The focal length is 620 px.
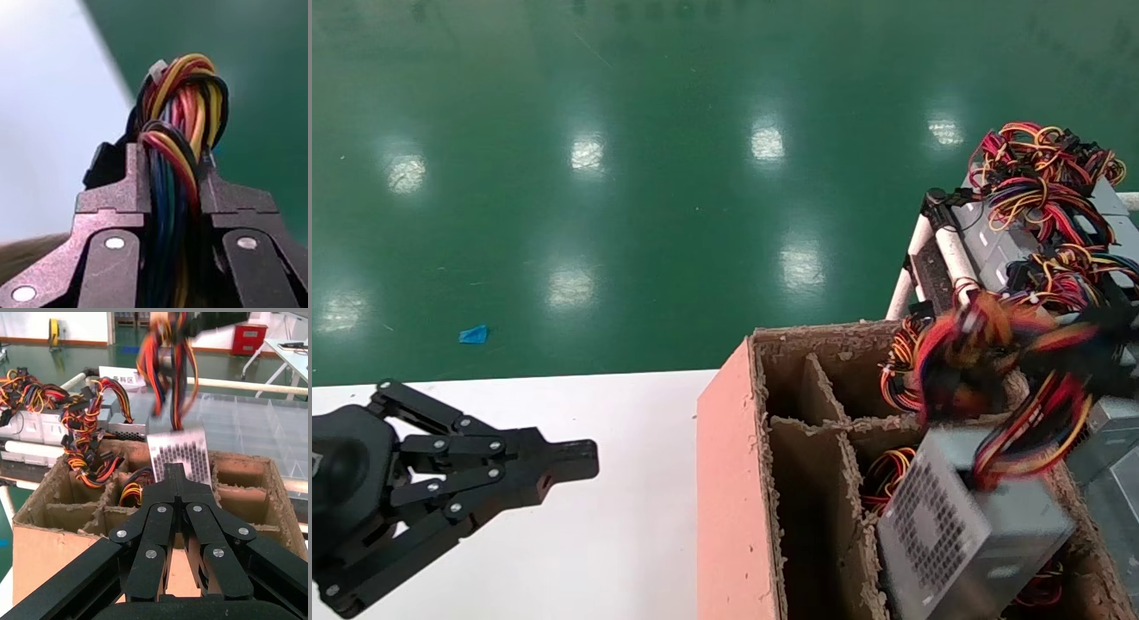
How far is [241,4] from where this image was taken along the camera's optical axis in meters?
2.393

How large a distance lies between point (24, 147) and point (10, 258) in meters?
0.424

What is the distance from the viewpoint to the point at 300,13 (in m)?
2.499

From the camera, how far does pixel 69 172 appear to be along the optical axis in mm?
793

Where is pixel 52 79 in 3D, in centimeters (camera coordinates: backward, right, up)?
(-90.3, -15.1, 11.0)

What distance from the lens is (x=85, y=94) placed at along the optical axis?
0.901 metres

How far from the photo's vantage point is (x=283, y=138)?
6.445ft

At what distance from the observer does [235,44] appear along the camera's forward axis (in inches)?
87.14

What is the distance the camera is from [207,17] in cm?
226.3

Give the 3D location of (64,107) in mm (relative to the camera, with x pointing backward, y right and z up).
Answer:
(-871, -129, 66)

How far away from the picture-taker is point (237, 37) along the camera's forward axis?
88.33 inches

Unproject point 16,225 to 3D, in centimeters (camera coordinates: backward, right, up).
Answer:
(-70.9, -16.2, -8.4)

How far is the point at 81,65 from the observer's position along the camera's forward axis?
37.00 inches
